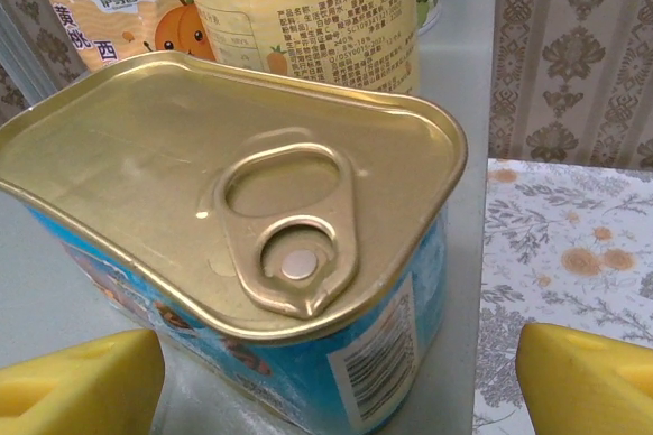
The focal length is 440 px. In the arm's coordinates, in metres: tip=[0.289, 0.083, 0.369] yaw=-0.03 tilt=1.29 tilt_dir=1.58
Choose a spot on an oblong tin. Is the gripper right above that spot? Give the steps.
Oblong tin: pixel (231, 215)
Where the gripper would land: (340, 348)
Error right in the picture ≈ -0.011 m
Error up in the picture ≈ 0.000 m
Picture right, in the arm's axes = (cos(yaw), sin(yaw)) = (cos(-0.03), sin(-0.03)) = (1.000, -0.030)
Picture up, in the arm's axes = (-sin(yaw), cos(yaw)) = (0.030, 1.000)
Move = error right × picture right + error up × picture up = -0.011 × (1.000, -0.030) + 0.000 × (0.030, 1.000) = (-0.011, 0.000) m
New position = tip + move = (0.289, 0.083) + (-0.011, 0.000) = (0.278, 0.083) m
Length of the move = √((-0.011)² + 0.000²) = 0.011 m
Lined up (within 0.02 m)? 0.011 < 0.02, so yes
